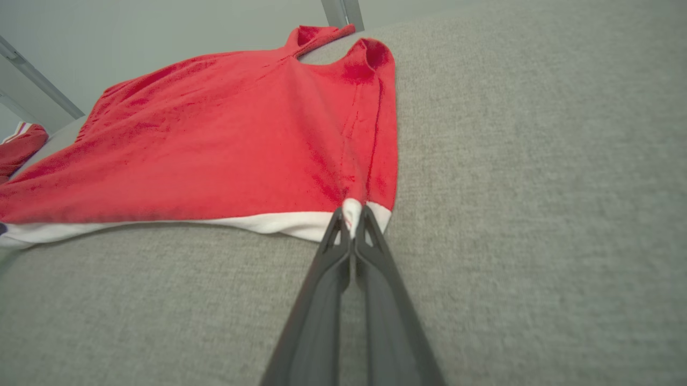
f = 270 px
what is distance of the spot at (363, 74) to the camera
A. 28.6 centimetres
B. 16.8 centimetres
B. 16.8 centimetres
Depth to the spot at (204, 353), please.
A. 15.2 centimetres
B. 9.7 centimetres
B. 9.7 centimetres
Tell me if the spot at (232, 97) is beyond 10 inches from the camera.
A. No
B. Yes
A. No
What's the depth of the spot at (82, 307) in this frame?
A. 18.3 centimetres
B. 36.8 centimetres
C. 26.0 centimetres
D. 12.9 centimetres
D. 12.9 centimetres
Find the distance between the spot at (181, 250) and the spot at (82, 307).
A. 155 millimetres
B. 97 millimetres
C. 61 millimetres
C. 61 millimetres
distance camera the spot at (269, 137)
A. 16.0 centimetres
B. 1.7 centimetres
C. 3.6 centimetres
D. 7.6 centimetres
A. 16.0 centimetres
